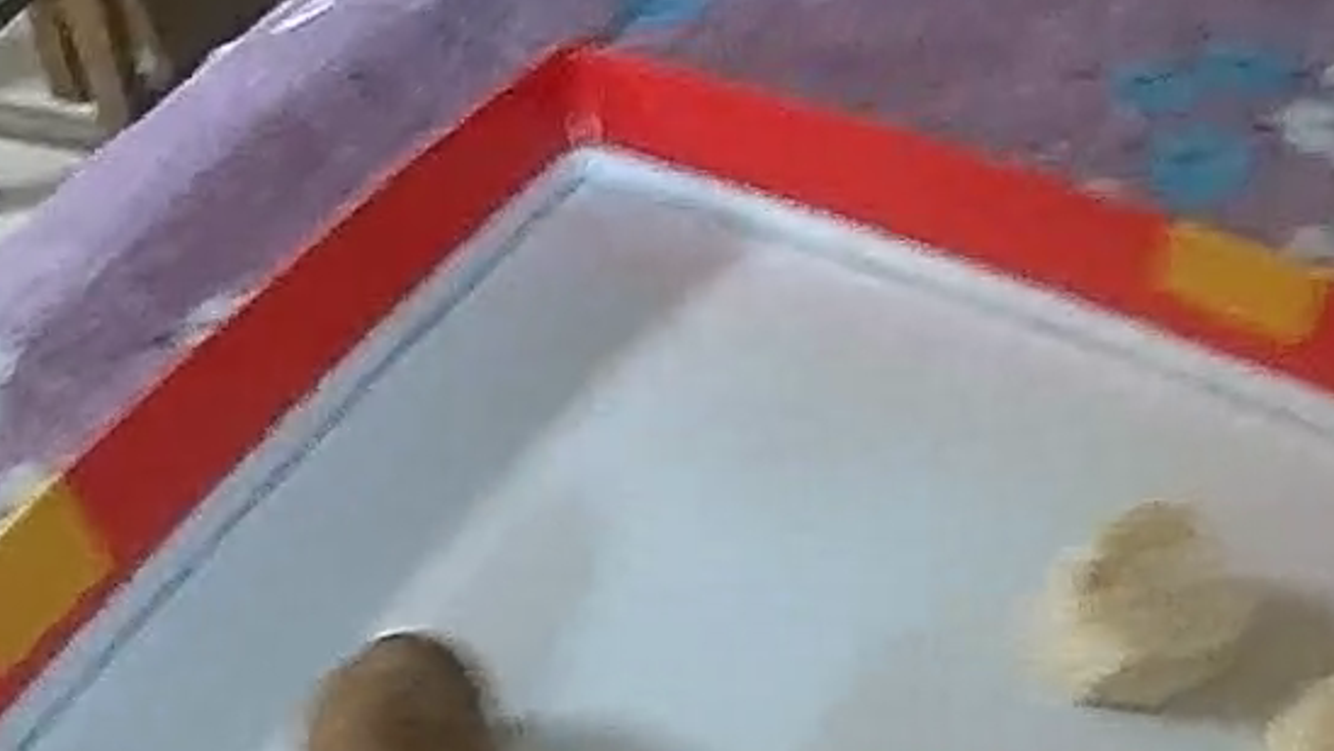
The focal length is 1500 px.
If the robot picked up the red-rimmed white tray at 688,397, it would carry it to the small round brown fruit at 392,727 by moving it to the left in the frame.
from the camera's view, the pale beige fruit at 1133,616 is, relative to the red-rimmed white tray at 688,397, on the right.
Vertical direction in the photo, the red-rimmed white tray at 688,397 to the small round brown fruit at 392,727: down.
